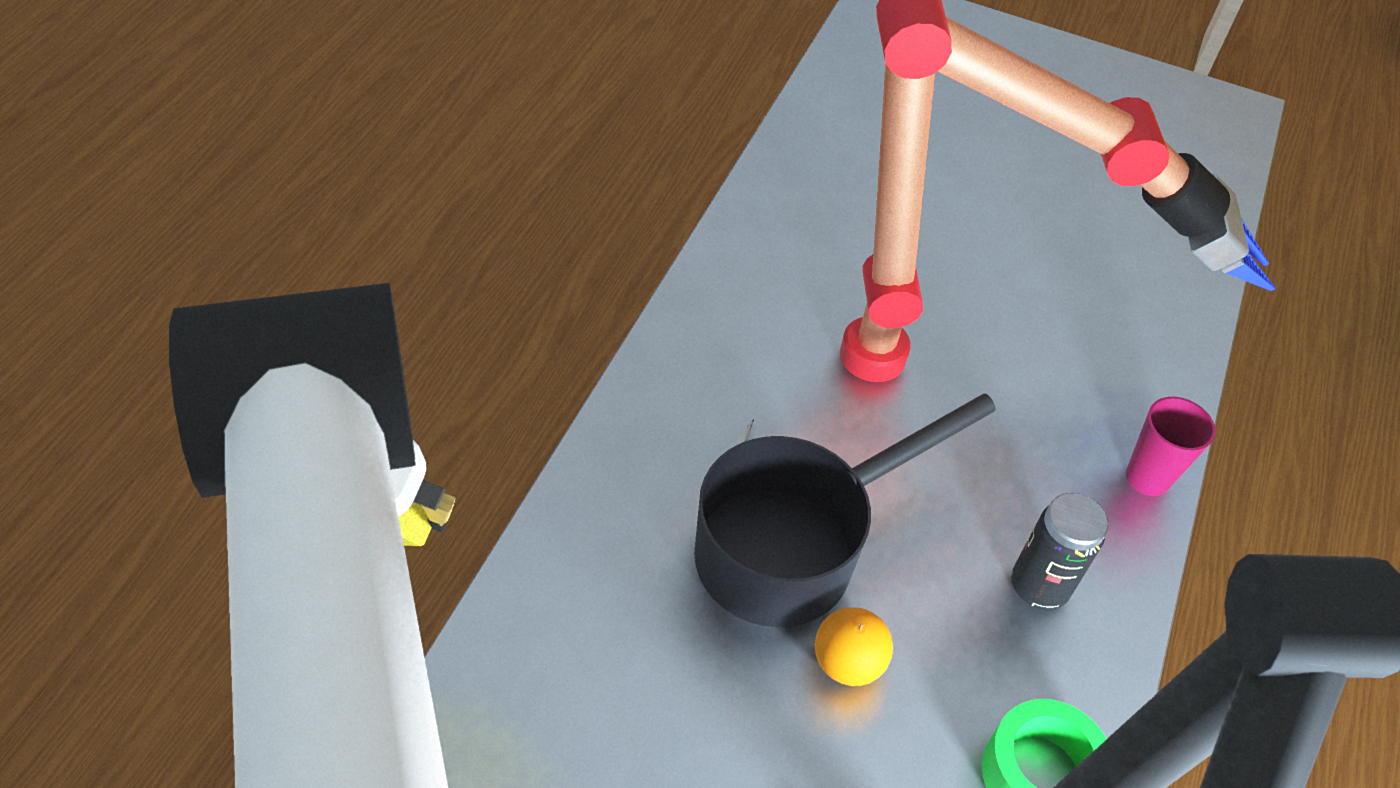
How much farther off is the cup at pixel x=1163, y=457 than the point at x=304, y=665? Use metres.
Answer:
0.85 m
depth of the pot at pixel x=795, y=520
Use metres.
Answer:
1.37 m
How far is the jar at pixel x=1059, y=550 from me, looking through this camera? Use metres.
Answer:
1.24 m
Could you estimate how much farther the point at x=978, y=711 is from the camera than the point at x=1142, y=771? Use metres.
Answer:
0.53 m
